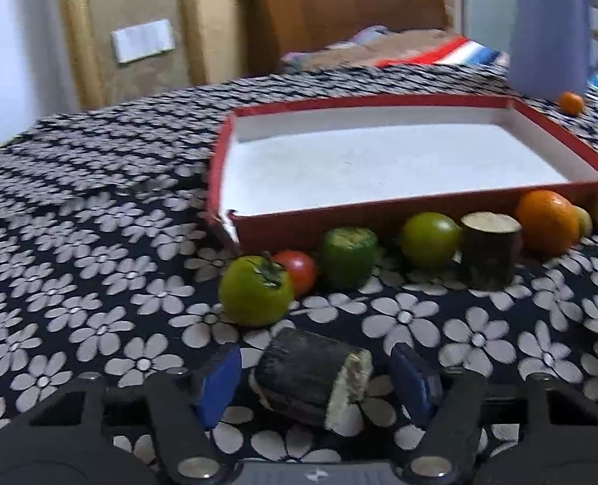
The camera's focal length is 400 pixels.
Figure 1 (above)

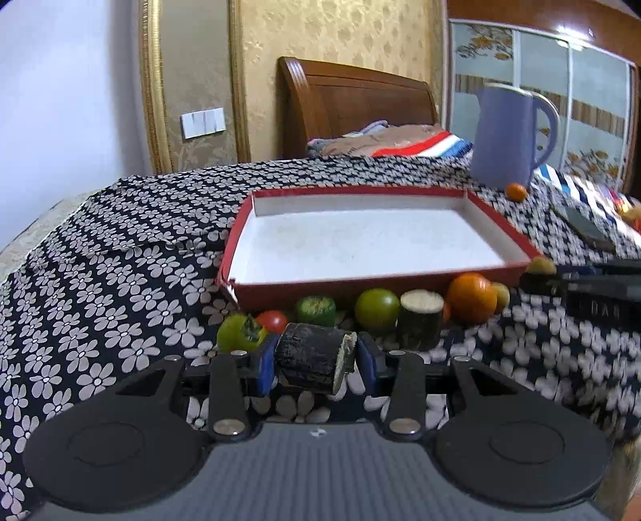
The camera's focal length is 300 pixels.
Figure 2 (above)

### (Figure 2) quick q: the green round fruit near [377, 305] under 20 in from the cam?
yes

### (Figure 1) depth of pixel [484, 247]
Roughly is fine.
7 in

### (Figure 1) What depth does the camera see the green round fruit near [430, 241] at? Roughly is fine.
8 in

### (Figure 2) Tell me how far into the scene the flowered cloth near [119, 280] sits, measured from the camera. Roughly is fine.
11 in

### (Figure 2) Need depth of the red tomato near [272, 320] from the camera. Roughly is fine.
9 in

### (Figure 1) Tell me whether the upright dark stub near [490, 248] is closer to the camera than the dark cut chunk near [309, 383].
no

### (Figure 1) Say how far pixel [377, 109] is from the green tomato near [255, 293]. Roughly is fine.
11 in

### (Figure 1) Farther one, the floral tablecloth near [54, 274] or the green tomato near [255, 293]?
the floral tablecloth

